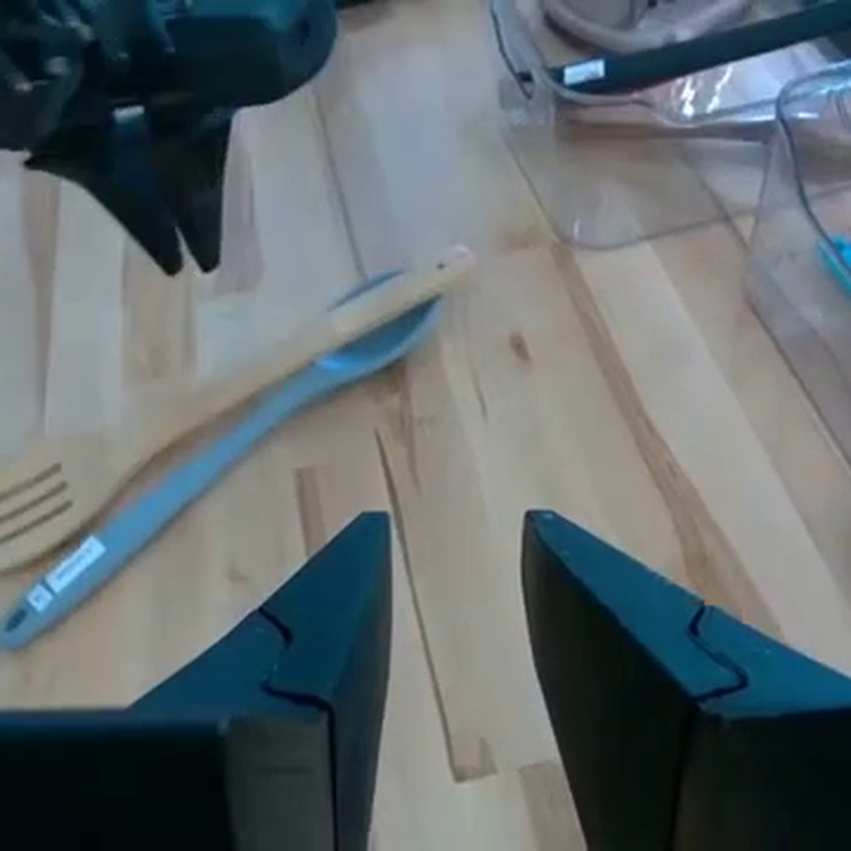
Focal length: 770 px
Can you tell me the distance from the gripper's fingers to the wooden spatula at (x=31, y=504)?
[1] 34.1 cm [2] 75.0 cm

1

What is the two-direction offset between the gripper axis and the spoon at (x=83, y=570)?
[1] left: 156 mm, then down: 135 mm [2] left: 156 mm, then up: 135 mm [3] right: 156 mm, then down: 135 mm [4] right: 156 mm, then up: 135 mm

1

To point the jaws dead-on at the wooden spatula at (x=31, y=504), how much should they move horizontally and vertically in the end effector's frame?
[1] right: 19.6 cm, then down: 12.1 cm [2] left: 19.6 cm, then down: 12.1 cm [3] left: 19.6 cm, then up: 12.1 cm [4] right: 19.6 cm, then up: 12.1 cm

2

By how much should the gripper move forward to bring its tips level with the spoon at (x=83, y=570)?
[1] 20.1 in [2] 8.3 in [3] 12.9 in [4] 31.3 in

2

